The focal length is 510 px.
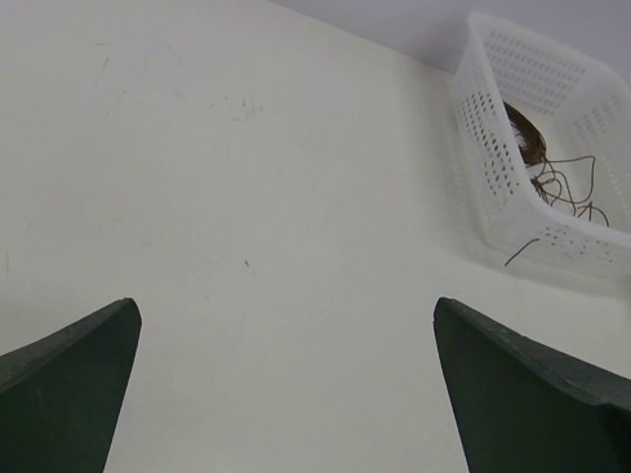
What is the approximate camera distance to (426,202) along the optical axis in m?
0.580

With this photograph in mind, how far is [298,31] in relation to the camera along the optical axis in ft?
2.221

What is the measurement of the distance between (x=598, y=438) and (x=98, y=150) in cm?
45.4

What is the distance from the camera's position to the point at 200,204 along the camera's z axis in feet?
1.498

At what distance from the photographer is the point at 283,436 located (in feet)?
1.205

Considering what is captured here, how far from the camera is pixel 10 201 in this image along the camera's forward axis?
386 millimetres

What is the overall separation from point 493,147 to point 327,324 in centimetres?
27.8

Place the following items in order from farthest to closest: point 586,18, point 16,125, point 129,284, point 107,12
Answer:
point 586,18 → point 107,12 → point 16,125 → point 129,284

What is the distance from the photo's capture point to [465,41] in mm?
736

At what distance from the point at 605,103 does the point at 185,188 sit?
614mm

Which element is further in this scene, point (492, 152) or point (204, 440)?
point (492, 152)

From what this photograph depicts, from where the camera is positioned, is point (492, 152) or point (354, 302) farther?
point (492, 152)

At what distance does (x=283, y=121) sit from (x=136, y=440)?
1.192 ft

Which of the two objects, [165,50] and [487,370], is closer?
[487,370]

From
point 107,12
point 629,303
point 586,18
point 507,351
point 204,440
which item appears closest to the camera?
point 507,351

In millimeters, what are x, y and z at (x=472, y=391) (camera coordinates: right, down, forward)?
(37, 37, 120)

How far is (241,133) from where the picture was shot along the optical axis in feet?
1.734

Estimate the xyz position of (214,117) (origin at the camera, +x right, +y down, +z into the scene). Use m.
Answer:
(-0.105, -0.123, 0.527)

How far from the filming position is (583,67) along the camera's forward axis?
73.9cm

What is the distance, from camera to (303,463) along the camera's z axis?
1.189 feet

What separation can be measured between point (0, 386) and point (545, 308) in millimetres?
569

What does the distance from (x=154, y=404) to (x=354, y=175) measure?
32.2 cm

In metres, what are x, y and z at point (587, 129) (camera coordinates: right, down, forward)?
(0.390, -0.153, 0.745)
